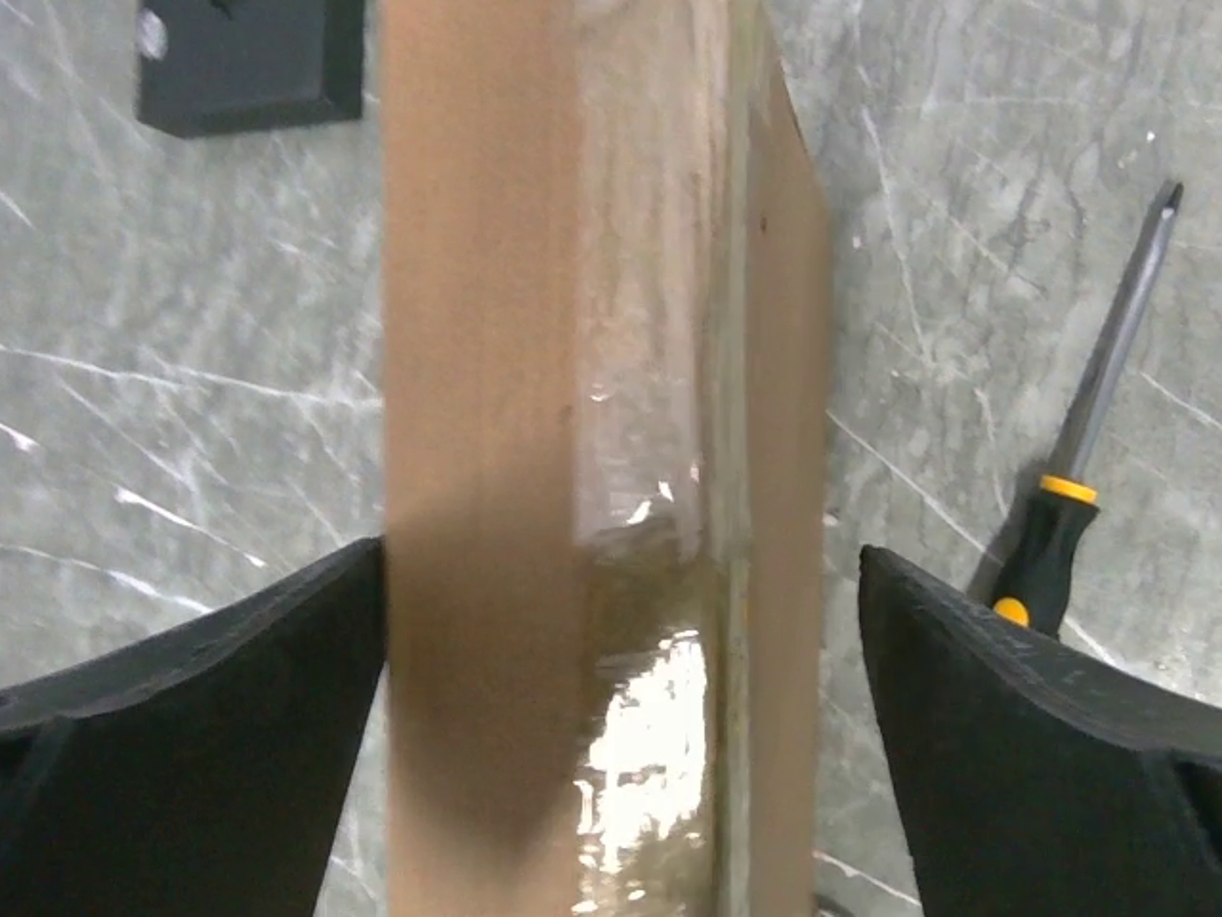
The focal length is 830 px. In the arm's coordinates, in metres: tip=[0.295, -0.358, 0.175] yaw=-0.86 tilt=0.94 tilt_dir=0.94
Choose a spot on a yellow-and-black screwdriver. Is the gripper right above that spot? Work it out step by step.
Yellow-and-black screwdriver: pixel (1062, 507)
Going straight down, the gripper lands at: (624, 560)
Error right in the image ≈ 0.094 m
Error up in the image ≈ 0.008 m
Image right, in the arm's axes = (cos(yaw), sin(yaw)) = (cos(-0.86), sin(-0.86)) = (0.652, -0.758)
Image up, in the arm's axes = (-sin(yaw), cos(yaw)) = (0.758, 0.652)
Move = error right · image right + error up · image up = 0.094 · (0.652, -0.758) + 0.008 · (0.758, 0.652) = (0.067, -0.066) m
Target = tip + move = (0.295, -0.358) + (0.067, -0.066) = (0.362, -0.424) m
Distance to move = √(0.067² + (-0.066)²) = 0.094 m
Lined up (within 0.02 m)? 0.094 ≥ 0.02, so no
